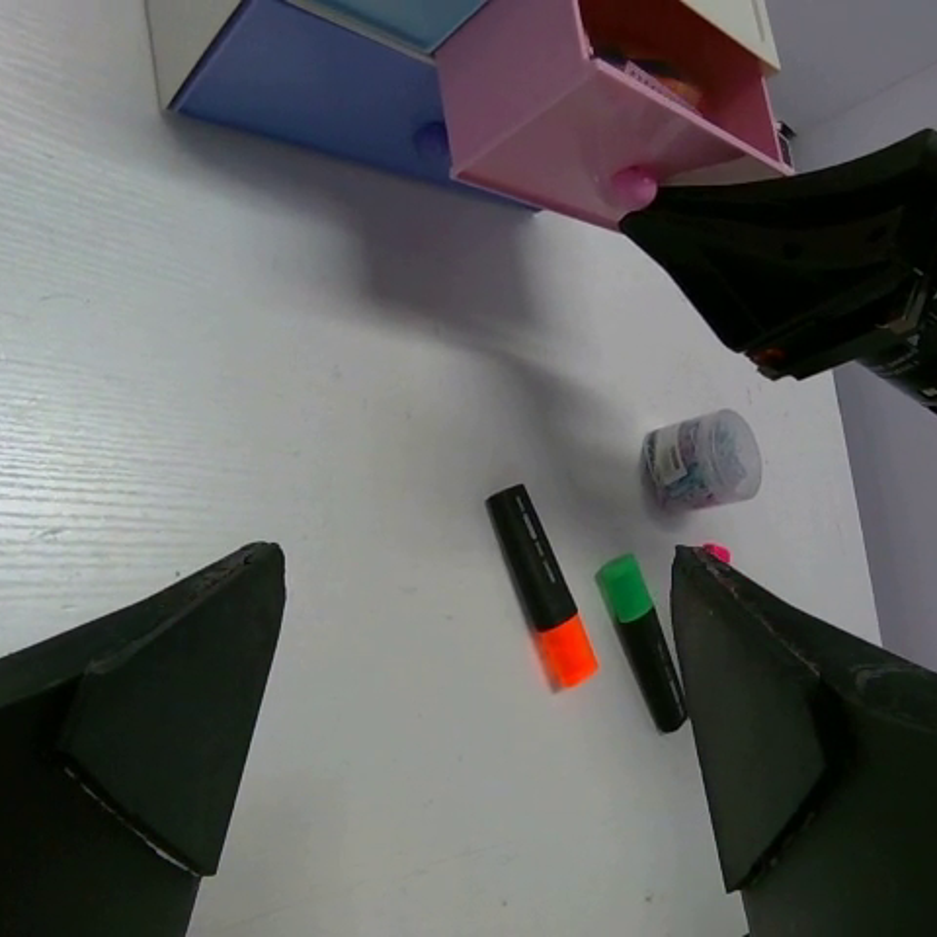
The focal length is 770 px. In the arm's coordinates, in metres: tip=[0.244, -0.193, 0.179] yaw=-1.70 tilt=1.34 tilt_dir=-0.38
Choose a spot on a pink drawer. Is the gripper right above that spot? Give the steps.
Pink drawer: at (561, 131)
Where the gripper would land: (133, 641)
Error right in the image ≈ 0.072 m
Error up in the image ≈ 0.180 m
Image right, in the arm's axes = (cos(yaw), sin(yaw)) = (cos(-1.70), sin(-1.70)) = (-0.129, -0.992)
Image up, in the arm's axes = (-sin(yaw), cos(yaw)) = (0.992, -0.129)
Move = error right × image right + error up × image up = 0.072 × (-0.129, -0.992) + 0.180 × (0.992, -0.129) = (0.169, -0.095) m
New position = tip + move = (0.244, -0.193) + (0.169, -0.095) = (0.413, -0.288) m
Distance to move = √(0.169² + (-0.095)²) = 0.194 m
Lined up (within 0.02 m)? 0.194 ≥ 0.02, so no
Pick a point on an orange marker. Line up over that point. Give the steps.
Orange marker: at (565, 649)
Where the gripper would land: (133, 641)
Error right in the image ≈ 0.205 m
Error up in the image ≈ 0.015 m
Image right, in the arm's axes = (cos(yaw), sin(yaw)) = (cos(-1.70), sin(-1.70)) = (-0.129, -0.992)
Image up, in the arm's axes = (-sin(yaw), cos(yaw)) = (0.992, -0.129)
Move = error right × image right + error up × image up = 0.205 × (-0.129, -0.992) + 0.015 × (0.992, -0.129) = (-0.012, -0.205) m
New position = tip + move = (0.244, -0.193) + (-0.012, -0.205) = (0.232, -0.398) m
Distance to move = √((-0.012)² + (-0.205)²) = 0.205 m
Lined up to begin with (within 0.02 m)? 0.205 ≥ 0.02, so no
